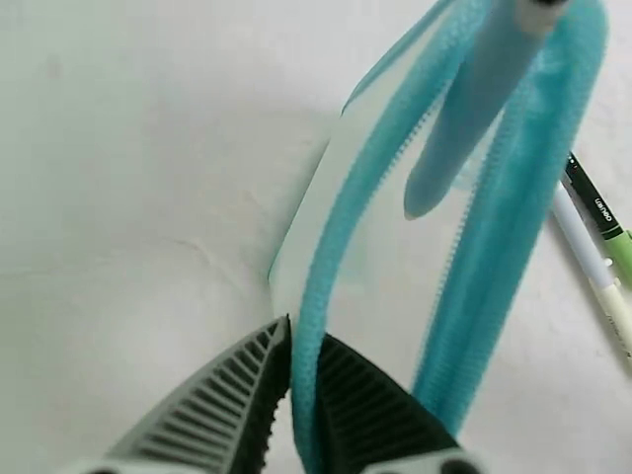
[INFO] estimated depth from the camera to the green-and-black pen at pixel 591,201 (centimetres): 28.3
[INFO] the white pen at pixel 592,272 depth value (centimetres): 28.4
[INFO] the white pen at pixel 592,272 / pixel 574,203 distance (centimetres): 4.5
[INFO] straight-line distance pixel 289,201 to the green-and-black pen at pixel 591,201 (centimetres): 19.3
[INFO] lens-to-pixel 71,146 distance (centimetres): 32.3
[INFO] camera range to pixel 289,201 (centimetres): 30.5
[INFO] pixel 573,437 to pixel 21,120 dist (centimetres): 43.7
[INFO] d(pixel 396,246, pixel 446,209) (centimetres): 4.1
